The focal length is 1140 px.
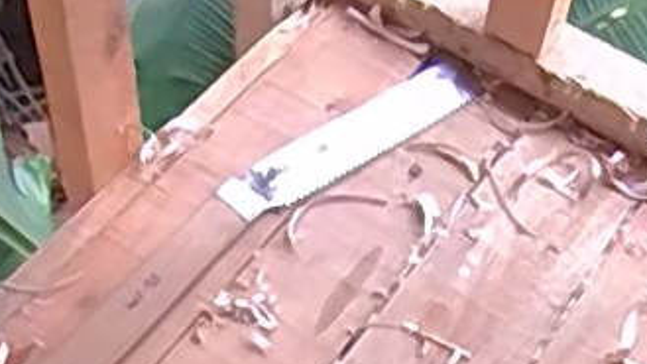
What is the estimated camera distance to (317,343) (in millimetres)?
673

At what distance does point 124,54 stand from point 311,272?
17.3 cm

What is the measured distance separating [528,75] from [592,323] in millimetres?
180

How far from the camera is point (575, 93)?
29.30 inches

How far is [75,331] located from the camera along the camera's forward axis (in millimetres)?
664

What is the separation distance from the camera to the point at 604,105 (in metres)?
0.73

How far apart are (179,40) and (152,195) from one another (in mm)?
1026

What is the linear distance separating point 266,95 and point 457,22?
0.14 m

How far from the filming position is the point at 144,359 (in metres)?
0.66

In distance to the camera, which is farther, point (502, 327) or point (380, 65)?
point (380, 65)

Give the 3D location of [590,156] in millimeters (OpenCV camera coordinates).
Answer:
(175, -17, 743)

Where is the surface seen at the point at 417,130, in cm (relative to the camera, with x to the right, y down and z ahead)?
(6.3, -3.4, 76.5)

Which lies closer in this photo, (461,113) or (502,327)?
(502,327)

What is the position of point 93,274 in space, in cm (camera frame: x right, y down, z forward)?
(-13.9, 5.6, 69.6)

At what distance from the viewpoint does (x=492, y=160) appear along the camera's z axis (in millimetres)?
749

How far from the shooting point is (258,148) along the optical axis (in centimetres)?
74.8

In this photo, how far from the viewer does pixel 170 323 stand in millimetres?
674

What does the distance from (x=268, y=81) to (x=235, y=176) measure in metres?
0.09

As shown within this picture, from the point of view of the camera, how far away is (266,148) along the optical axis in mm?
749

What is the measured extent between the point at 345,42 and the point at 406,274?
18.7 centimetres
